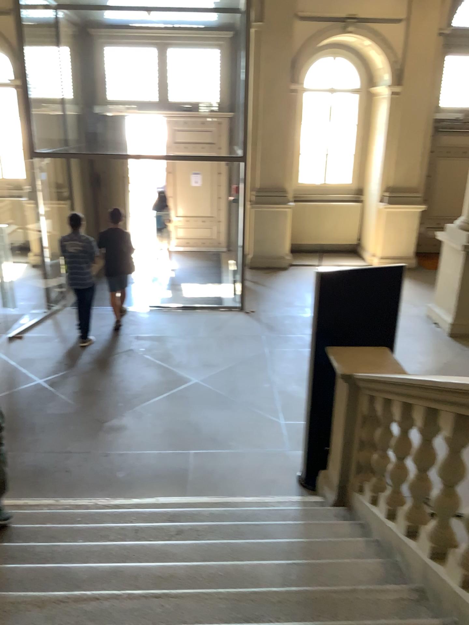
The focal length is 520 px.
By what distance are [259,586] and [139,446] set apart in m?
2.60

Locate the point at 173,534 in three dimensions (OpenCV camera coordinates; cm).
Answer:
(-36, 136, 311)

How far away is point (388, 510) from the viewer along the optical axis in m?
3.09

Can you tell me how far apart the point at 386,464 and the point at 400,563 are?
0.63 m

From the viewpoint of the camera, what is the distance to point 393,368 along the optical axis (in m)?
3.43

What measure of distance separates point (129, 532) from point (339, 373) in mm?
1674

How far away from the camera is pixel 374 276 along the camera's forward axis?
12.7 feet

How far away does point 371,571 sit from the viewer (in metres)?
2.61

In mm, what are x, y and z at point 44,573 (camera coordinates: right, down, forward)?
(-931, 1318, 2566)

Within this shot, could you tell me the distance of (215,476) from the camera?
14.2ft

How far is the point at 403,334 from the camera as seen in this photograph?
4.12 metres

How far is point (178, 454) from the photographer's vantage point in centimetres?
466

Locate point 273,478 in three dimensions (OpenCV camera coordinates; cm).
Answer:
(33, 143, 431)

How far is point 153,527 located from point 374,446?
4.87 feet

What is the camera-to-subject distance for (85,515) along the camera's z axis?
3.44 meters

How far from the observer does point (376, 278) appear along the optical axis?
3.87 metres

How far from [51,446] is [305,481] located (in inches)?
92.0
